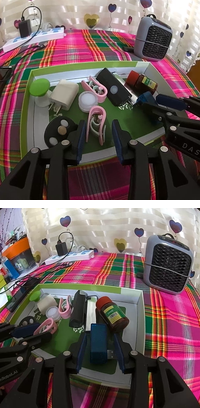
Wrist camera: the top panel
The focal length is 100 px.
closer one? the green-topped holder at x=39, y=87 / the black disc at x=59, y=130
The black disc
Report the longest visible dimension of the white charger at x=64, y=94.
Around 5 centimeters
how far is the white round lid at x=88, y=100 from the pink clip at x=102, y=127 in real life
Around 4 centimeters
